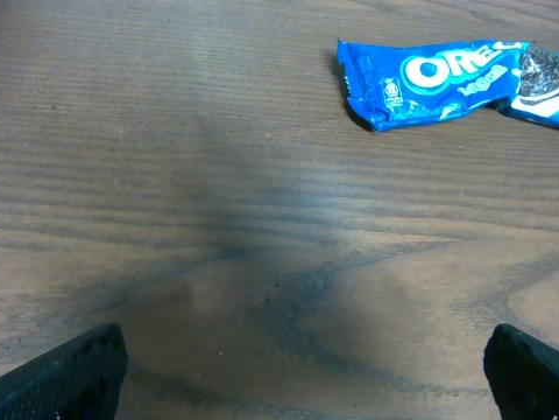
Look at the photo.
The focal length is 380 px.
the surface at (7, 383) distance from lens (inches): 3
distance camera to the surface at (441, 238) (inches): 8
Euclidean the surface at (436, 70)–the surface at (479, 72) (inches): 1
